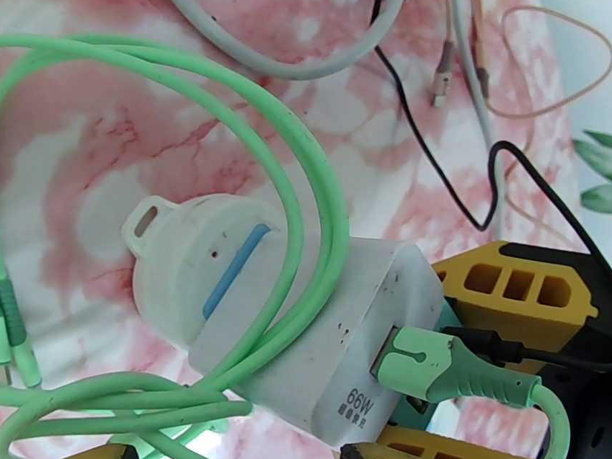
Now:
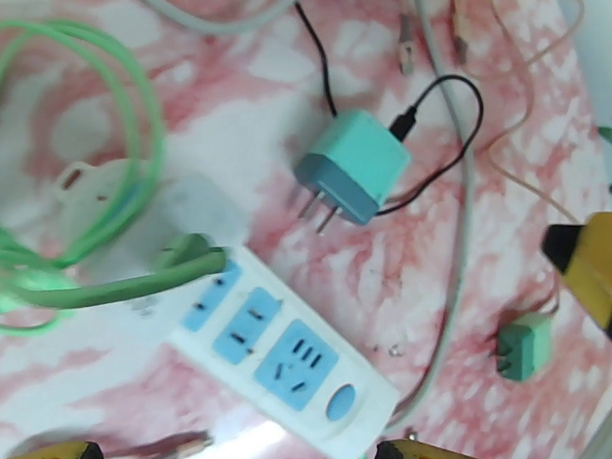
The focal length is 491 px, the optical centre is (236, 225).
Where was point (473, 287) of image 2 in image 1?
hidden
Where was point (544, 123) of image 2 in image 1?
[539, 149]
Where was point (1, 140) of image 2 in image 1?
[6, 239]
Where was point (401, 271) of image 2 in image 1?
hidden
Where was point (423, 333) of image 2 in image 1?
hidden
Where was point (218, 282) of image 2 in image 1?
hidden
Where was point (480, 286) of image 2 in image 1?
hidden
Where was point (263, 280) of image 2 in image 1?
hidden
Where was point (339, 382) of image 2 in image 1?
out of view
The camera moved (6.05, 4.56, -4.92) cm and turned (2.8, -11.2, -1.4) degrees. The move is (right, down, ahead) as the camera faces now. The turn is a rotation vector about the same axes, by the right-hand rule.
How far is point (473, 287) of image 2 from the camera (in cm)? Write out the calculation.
In image 1: hidden, so can't triangulate
Estimated depth ≈ 30.2 cm
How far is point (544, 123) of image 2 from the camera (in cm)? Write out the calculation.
In image 1: (539, 149)
Lens distortion: too large to triangulate
Estimated depth ≈ 34.8 cm
